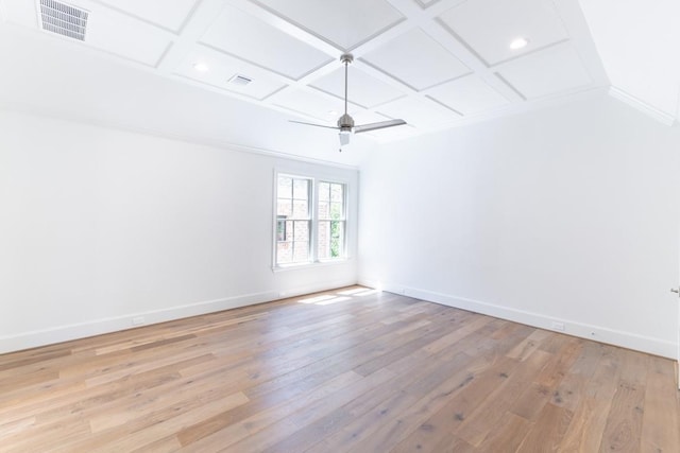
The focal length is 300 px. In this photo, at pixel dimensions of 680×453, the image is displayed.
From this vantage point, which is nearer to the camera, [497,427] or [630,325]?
[497,427]

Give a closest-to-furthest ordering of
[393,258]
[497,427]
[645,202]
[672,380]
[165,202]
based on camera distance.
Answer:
[497,427]
[672,380]
[645,202]
[165,202]
[393,258]

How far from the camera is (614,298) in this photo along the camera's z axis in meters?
3.53

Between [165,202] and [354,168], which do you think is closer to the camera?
[165,202]

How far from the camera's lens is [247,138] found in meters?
4.63

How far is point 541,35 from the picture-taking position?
8.39 feet

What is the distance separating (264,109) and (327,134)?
1295 millimetres

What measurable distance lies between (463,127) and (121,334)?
558 centimetres

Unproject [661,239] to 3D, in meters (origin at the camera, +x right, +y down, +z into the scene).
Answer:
(3.46, 0.14, 3.25)

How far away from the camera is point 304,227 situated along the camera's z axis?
5.83 m

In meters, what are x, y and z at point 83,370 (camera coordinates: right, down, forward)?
(-2.41, 1.36, 2.84)

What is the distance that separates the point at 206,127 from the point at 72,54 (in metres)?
1.53

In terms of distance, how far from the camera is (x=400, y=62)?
9.91 feet

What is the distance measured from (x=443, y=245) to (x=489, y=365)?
7.71 ft

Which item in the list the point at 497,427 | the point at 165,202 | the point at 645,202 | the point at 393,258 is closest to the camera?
the point at 497,427

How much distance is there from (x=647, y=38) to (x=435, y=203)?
10.6 ft

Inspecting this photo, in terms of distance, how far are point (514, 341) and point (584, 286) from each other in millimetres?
1118

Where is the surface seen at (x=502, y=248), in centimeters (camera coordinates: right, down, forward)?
(238, 33, 443)

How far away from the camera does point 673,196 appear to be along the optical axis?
10.4ft

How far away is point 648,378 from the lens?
9.21 ft

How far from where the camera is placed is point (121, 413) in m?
2.22

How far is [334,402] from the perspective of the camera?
2.39m

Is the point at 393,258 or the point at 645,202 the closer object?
the point at 645,202
